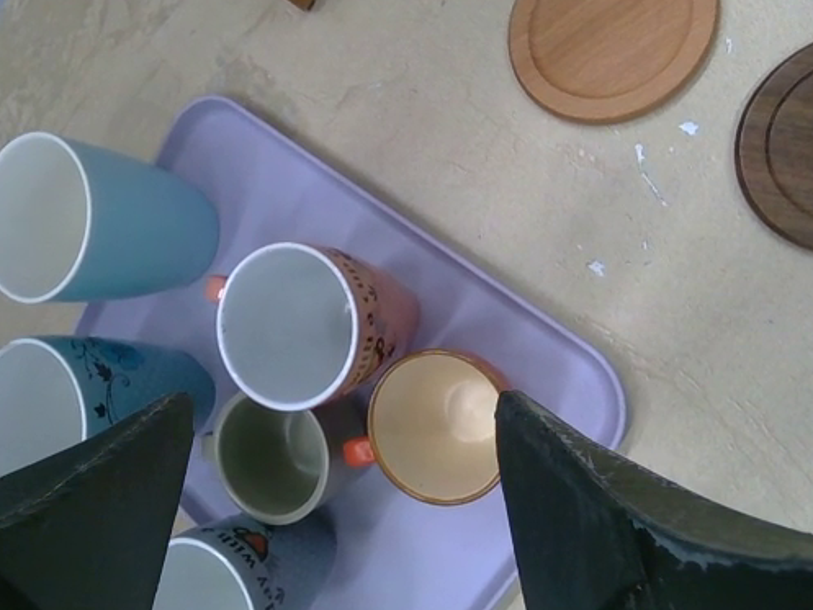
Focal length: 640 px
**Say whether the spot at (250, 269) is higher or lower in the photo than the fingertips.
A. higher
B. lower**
A

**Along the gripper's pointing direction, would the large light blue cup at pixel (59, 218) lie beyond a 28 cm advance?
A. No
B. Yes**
A

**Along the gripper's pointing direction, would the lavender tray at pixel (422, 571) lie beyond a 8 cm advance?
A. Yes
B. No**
B

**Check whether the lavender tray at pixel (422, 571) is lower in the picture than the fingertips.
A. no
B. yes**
B

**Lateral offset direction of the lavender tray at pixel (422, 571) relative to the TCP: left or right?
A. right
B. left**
A

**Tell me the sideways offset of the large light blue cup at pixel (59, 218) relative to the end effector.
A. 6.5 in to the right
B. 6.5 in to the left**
B

